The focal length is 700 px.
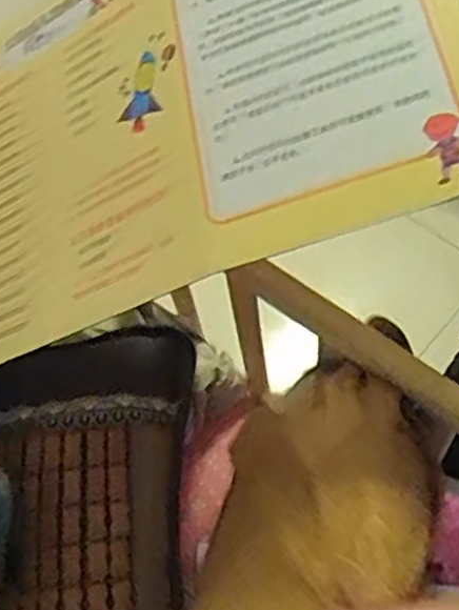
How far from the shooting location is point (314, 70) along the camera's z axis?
0.421 metres

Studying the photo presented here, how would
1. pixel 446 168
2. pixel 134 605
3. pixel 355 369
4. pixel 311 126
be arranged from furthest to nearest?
pixel 134 605 > pixel 355 369 > pixel 311 126 > pixel 446 168

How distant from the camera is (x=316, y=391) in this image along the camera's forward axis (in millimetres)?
521

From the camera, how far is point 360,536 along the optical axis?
419 millimetres

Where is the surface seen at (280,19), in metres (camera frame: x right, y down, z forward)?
(0.033, -0.185, 0.443)

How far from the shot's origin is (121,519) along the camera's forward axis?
0.625 m

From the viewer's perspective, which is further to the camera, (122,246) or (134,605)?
(134,605)

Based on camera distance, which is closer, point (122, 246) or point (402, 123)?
point (402, 123)

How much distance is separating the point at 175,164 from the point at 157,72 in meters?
0.077

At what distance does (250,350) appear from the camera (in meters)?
0.675

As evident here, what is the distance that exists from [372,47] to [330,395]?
9.28 inches

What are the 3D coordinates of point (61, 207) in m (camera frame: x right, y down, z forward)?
(-0.117, -0.069, 0.495)

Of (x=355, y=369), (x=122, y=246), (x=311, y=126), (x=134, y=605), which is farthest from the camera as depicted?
(x=134, y=605)

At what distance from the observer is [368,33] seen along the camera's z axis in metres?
0.415

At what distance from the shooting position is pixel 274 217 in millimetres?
402

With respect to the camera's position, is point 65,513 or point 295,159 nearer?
point 295,159

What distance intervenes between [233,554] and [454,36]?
36.4 centimetres

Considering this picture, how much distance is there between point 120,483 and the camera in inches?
25.06

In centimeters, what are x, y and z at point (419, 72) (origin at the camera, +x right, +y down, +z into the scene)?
(11.0, -13.5, 39.4)

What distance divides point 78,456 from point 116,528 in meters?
0.072

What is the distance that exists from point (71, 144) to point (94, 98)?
0.124ft

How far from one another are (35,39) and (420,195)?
35.5 centimetres

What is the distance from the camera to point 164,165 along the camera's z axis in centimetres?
45.1
